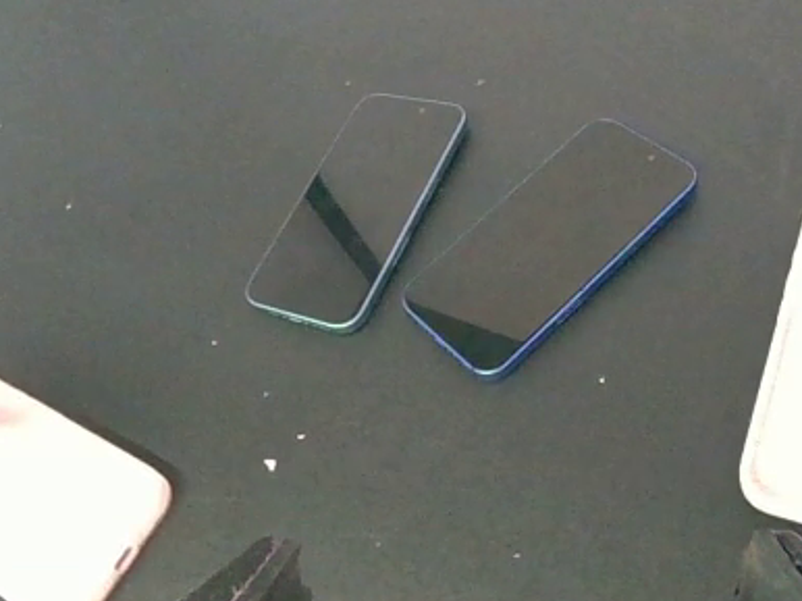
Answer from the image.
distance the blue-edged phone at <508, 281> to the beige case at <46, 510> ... 23 cm.
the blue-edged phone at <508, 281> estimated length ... 15 cm.
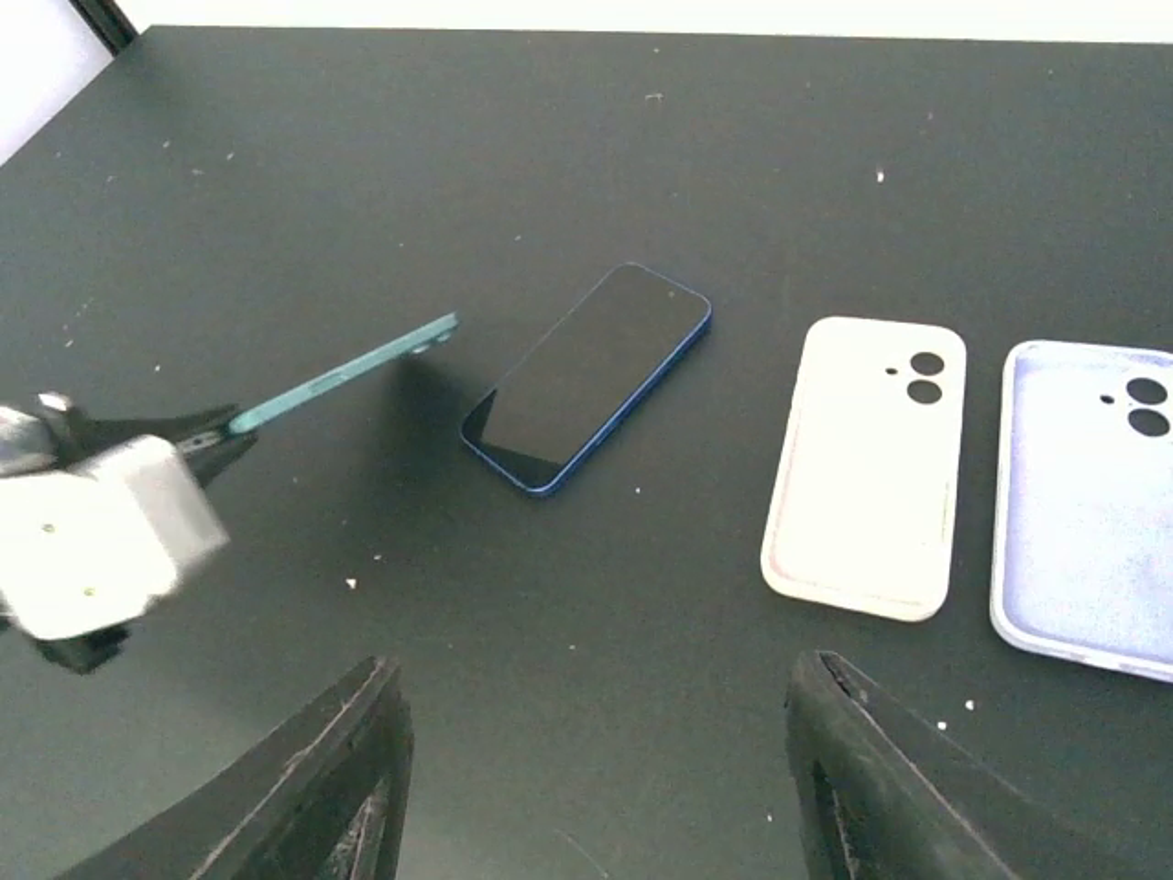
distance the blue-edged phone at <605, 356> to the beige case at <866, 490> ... 15 cm.
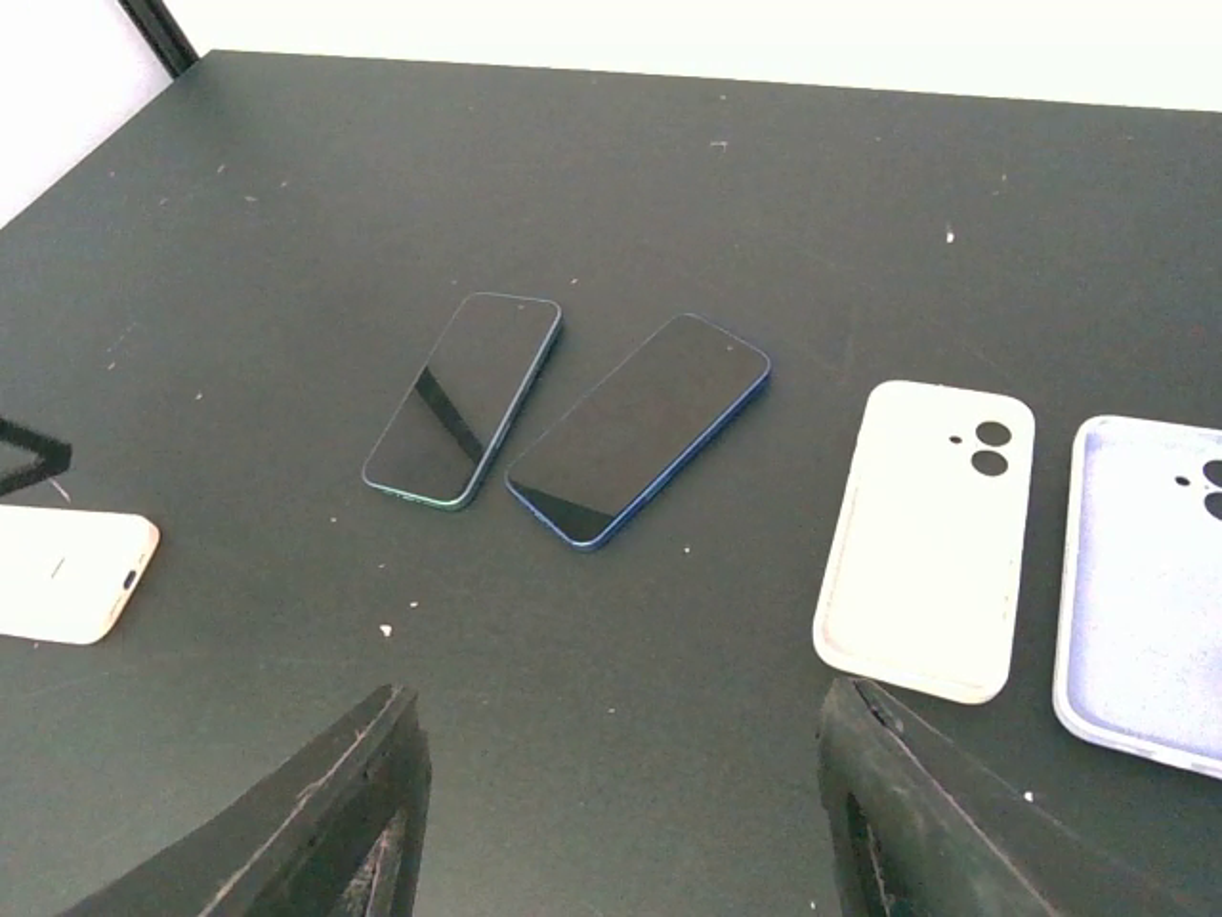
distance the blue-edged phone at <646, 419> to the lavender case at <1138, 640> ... 24 cm.
